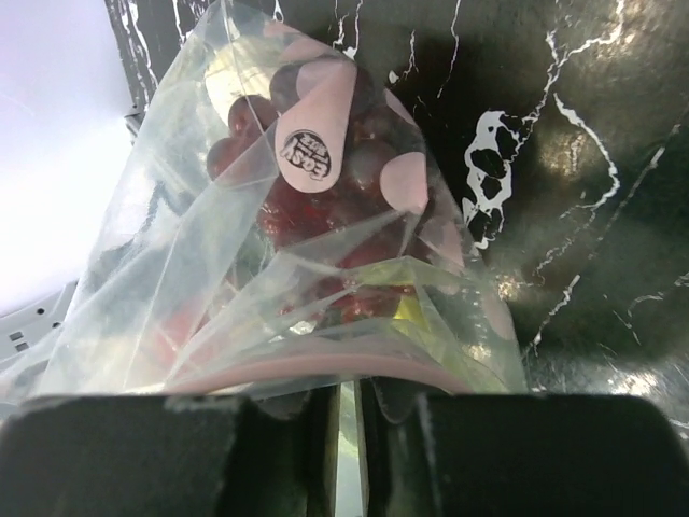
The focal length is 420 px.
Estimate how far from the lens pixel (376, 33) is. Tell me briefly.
The camera is separated from pixel (376, 33) by 19.3 cm.

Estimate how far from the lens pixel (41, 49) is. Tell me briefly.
The camera is separated from pixel (41, 49) by 53.3 cm.

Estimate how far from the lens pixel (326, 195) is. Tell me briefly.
The camera is separated from pixel (326, 195) by 12.6 cm.

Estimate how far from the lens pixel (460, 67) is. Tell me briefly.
The camera is separated from pixel (460, 67) by 16.7 cm.

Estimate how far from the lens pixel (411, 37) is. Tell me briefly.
The camera is separated from pixel (411, 37) by 17.9 cm.

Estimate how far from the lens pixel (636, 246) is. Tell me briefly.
The camera is separated from pixel (636, 246) by 14.2 cm.

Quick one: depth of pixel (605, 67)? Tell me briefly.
In this image, the depth of pixel (605, 67) is roughly 12.8 cm.

